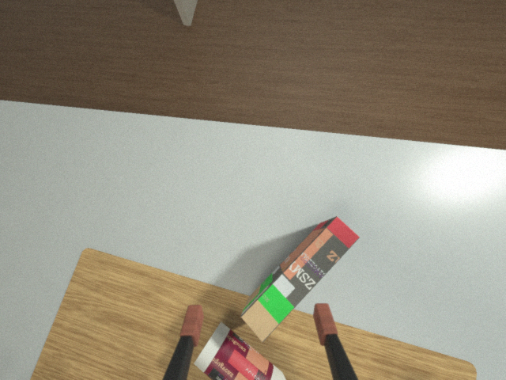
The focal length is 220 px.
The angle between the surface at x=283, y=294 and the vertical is 90 degrees.
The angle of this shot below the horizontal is 76 degrees.
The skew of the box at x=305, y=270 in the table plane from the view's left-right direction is 44 degrees.
